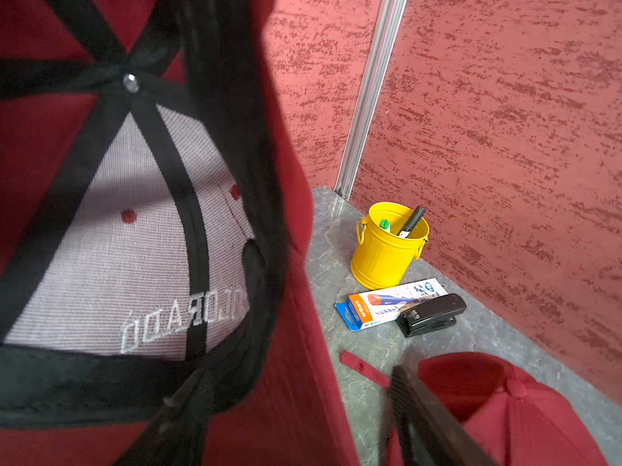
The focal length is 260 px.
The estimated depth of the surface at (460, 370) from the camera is 29.2 centimeters.
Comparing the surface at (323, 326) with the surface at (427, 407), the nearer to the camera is the surface at (427, 407).
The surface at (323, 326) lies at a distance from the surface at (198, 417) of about 33.1 centimeters.
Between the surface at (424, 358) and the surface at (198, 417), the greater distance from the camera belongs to the surface at (424, 358).
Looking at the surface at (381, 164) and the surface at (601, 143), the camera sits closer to the surface at (601, 143).
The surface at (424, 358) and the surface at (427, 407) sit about 36.2 centimeters from each other.
